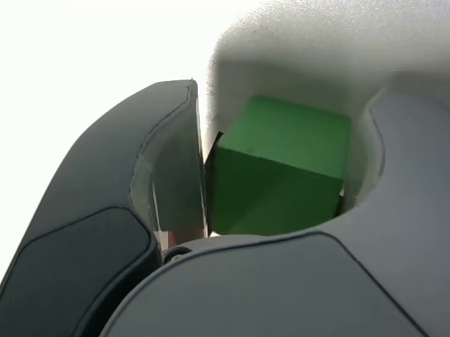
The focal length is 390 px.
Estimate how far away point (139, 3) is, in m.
0.158
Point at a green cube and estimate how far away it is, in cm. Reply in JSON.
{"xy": [281, 164], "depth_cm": 11.4}
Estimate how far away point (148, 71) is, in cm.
17.2
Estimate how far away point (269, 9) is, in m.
0.138
